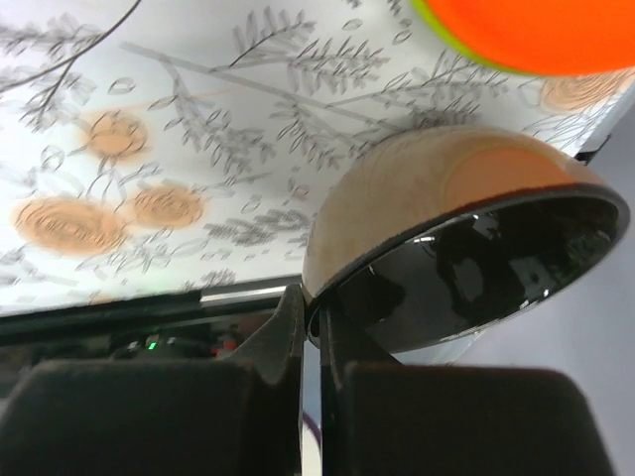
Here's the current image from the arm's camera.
1. How much depth separates the tan bowl at <397, 218> from the spot at <195, 103>? I need it in m.
0.025
2. How much depth separates the orange plate at <526, 30> from the spot at <504, 329>? I need it in m.
0.266
3. How much depth separates the spot at <47, 295> from the spot at <216, 327>? I need it in m.
0.064
